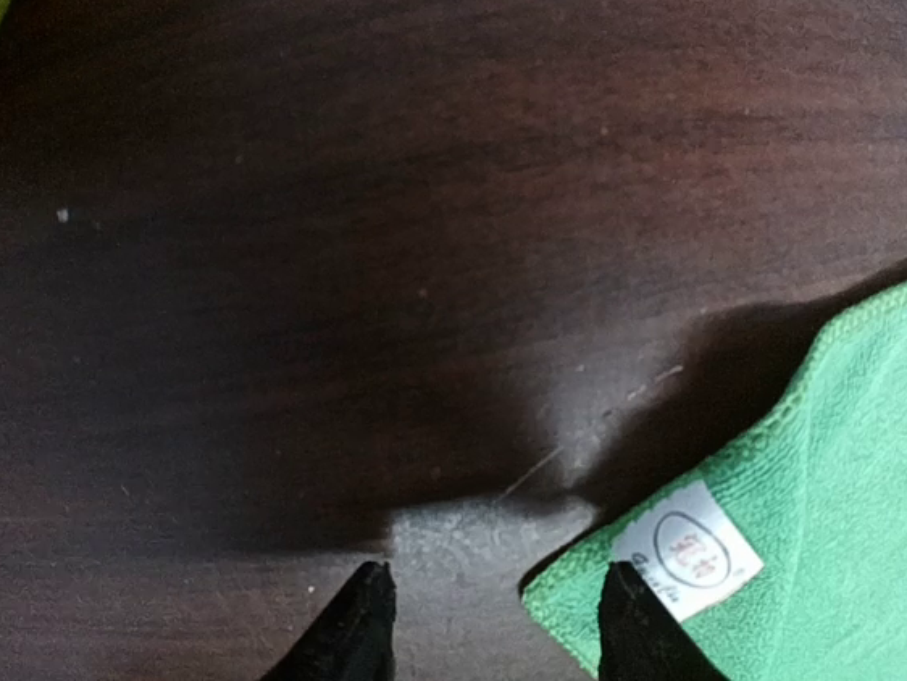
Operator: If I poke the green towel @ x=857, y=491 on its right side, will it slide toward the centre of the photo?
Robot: yes
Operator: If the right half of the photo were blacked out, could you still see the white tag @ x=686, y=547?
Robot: no
